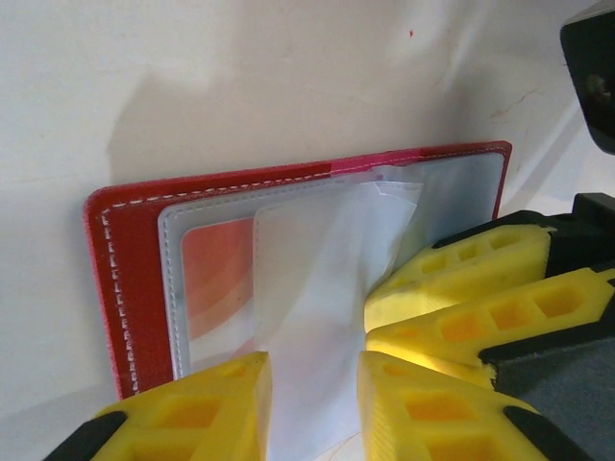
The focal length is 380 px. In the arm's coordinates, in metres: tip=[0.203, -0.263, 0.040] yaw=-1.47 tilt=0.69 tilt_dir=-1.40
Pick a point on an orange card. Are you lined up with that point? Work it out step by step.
Orange card: at (216, 279)
Spot straight below the gripper: (272, 333)
Offset right in the picture ≈ -0.014 m
Offset up in the picture ≈ 0.023 m
Picture right, in the arm's axes = (cos(yaw), sin(yaw)) = (cos(-1.47), sin(-1.47)) = (0.101, -0.995)
Picture up, in the arm's axes = (-sin(yaw), cos(yaw)) = (0.995, 0.101)
Move = offset right × picture right + offset up × picture up = -0.014 × (0.101, -0.995) + 0.023 × (0.995, 0.101) = (0.021, 0.016) m
New position = tip + move = (0.203, -0.263) + (0.021, 0.016) = (0.224, -0.247) m
Distance to move = √(0.021² + 0.016²) = 0.026 m
Lined up (within 0.02 m)? 0.026 ≥ 0.02, so no
